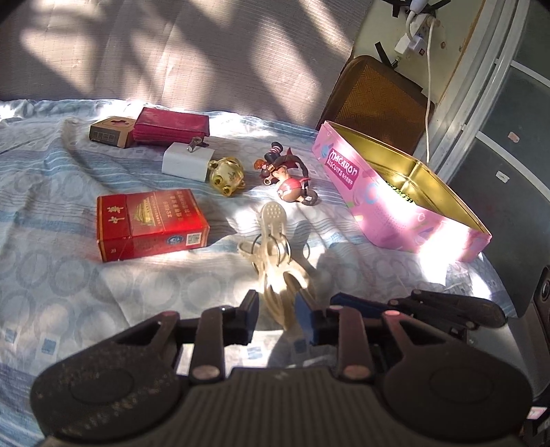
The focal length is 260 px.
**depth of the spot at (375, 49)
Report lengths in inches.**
about 17.6 in

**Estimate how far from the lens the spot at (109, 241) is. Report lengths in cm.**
about 14.9 cm

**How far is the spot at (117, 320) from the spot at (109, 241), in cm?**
about 5.6 cm

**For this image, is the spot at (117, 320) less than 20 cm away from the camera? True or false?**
true

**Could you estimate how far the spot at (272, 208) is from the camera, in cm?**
about 18.6 cm

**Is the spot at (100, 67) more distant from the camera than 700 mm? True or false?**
false

